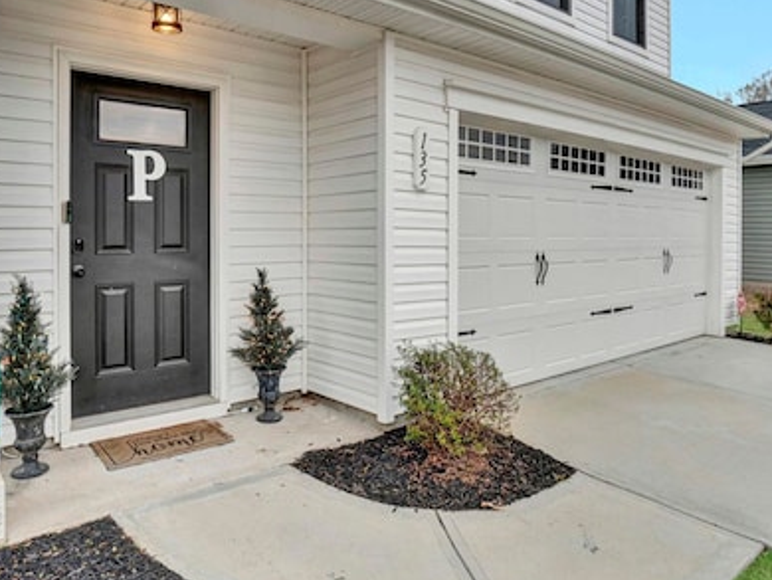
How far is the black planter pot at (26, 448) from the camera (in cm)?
304.9
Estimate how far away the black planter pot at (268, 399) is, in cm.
405.5
